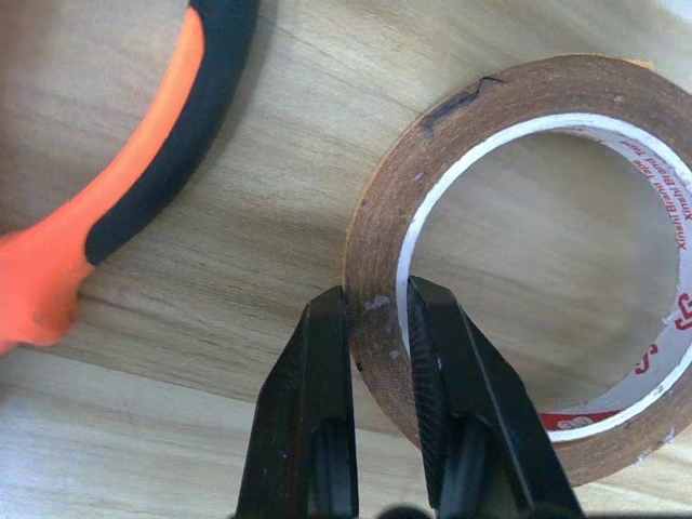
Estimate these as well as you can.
[INFO] spatial distance the surface at x=448, y=416 to the yellow-tan tape at pixel x=519, y=269: 69 millimeters
[INFO] measured distance the surface at x=589, y=230 to the surface at x=609, y=62: 47 millimeters
[INFO] measured distance the surface at x=132, y=210 to the surface at x=469, y=38: 89 millimeters
